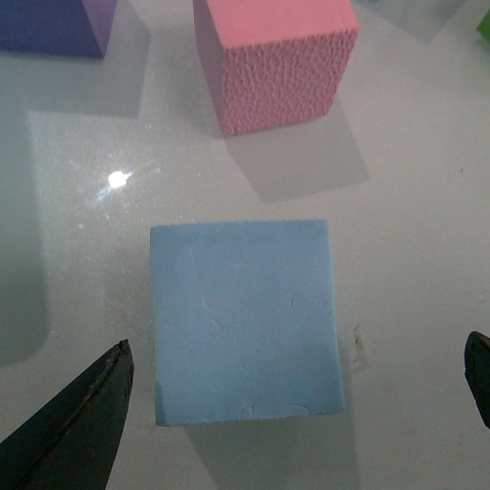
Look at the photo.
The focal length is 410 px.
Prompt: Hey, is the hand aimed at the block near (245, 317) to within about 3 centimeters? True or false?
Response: True.

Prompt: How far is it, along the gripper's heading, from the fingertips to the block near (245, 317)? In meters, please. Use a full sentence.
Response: Along where the gripper points, the separation between its tips and the block near (245, 317) is 0.019 meters.

